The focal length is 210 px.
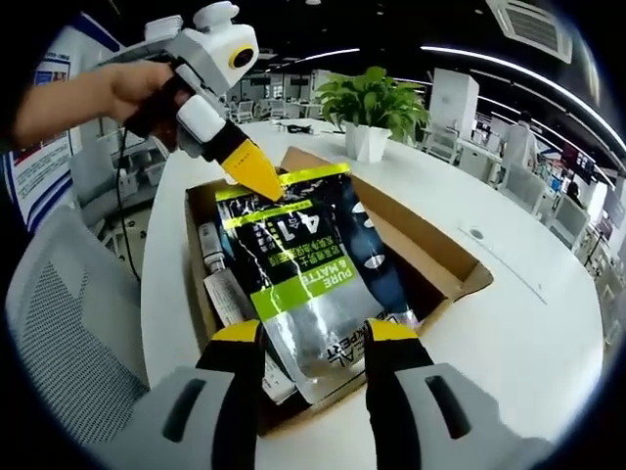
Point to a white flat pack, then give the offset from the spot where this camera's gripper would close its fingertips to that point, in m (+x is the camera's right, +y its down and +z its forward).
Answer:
(233, 304), offset (-0.074, 0.001, 0.018)

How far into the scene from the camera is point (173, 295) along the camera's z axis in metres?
0.21

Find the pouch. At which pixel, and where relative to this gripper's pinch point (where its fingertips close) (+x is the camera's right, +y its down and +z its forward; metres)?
[303,279], offset (-0.018, -0.024, 0.007)

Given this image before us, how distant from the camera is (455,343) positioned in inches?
6.88

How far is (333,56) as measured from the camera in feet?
14.69

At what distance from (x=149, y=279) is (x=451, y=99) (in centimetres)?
588.3

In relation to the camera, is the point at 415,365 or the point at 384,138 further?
the point at 384,138

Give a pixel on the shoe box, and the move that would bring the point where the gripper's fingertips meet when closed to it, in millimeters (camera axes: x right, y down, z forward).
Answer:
[445,264], offset (182, -7, 130)

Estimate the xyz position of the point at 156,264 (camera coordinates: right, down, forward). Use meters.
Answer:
(-0.241, 0.050, 0.245)

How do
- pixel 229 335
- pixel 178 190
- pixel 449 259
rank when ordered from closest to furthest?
pixel 229 335 → pixel 449 259 → pixel 178 190

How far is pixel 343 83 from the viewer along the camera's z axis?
527 millimetres

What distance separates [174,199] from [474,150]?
3209 mm

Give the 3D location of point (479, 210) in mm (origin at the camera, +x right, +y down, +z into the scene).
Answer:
(483, -64, 458)

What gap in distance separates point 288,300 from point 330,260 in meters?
0.04

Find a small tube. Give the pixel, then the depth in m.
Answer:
(211,246), 0.245 m

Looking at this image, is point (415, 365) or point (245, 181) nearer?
point (415, 365)

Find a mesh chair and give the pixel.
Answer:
(68,323)

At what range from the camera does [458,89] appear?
10.379ft

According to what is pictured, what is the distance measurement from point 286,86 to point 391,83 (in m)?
6.85

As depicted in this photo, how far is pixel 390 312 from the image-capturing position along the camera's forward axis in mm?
141

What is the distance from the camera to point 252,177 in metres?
0.13

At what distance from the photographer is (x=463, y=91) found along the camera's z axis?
3088mm
